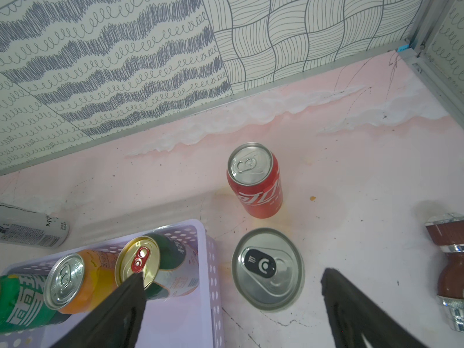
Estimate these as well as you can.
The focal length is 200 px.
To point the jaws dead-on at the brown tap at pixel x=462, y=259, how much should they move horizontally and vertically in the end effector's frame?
Right 9.7 inches, then down 3.4 inches.

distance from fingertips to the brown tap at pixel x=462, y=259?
About 10.8 inches.

